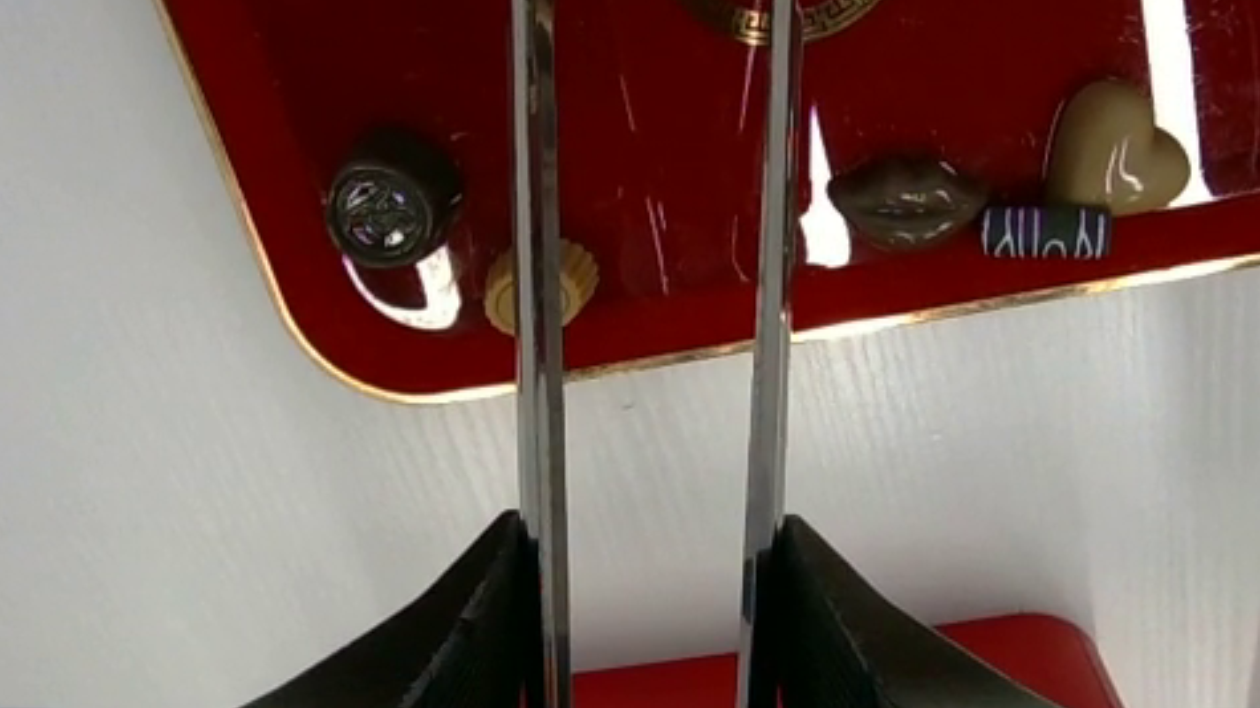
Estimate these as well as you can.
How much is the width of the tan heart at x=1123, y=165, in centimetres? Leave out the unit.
2.8

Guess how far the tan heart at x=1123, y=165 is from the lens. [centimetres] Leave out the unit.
20.9

